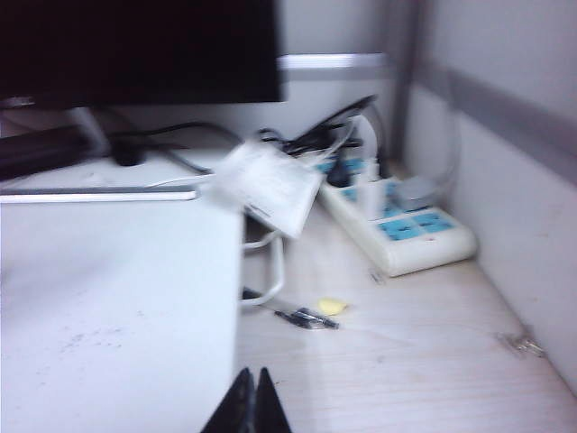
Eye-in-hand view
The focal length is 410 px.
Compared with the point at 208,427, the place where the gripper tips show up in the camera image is higher.
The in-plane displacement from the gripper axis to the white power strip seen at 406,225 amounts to 0.121 m to the right and 0.154 m down.
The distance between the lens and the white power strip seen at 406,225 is 0.433 m.
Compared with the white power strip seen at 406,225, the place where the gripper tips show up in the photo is lower.
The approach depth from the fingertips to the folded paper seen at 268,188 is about 0.333 m.
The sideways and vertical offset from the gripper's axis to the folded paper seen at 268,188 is 0.026 m to the left and 0.127 m down.
